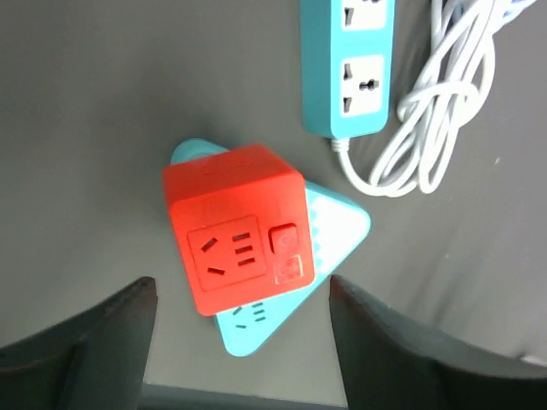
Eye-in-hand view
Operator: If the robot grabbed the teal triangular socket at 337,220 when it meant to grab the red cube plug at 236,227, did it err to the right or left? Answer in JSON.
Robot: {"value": "right"}
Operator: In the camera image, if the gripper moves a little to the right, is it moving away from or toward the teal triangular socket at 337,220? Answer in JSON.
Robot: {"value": "toward"}
